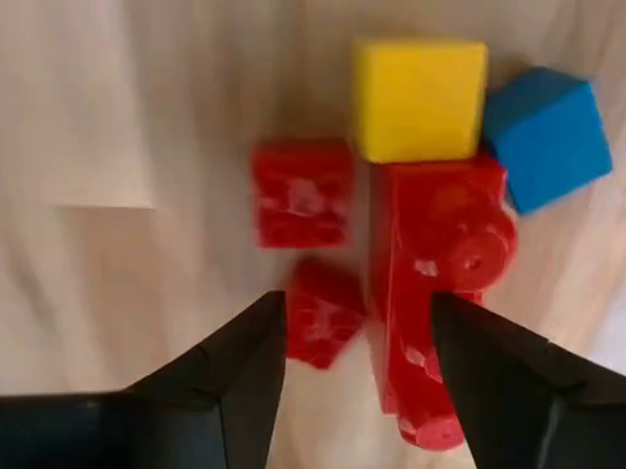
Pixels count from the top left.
Measure the width of the yellow cube located at (419, 91) from the image. Give it in mm.
About 33 millimeters
Length of the blue cube located at (544, 129), in mm?
About 40 millimeters
Depth of the yellow cube located at (419, 91) from the viewer, in mm?
About 107 millimeters
How far does the camera sit from the blue cube located at (544, 129), in mm?
About 116 millimeters
